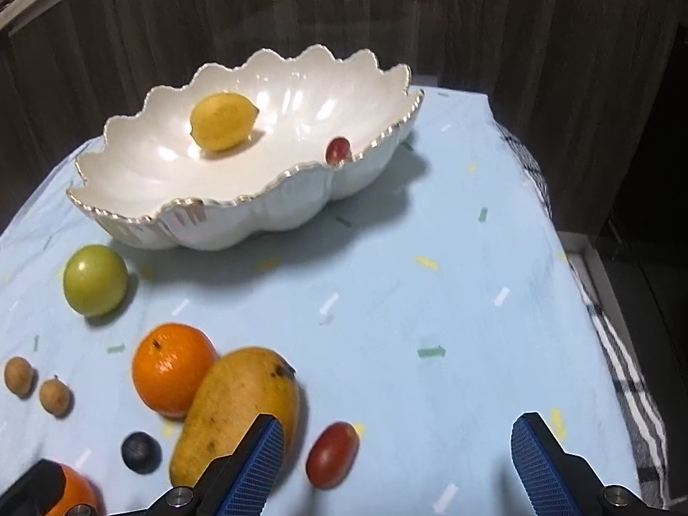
Which one's further back, the white scalloped bowl or the mango?
the white scalloped bowl
Which one's further back, the light blue cloth or the red tomato?
the light blue cloth
In three-dimensional space, how far apart are the red tomato at x=332, y=454 and the white scalloped bowl at x=173, y=211? A rough figure will do.
roughly 0.14 m
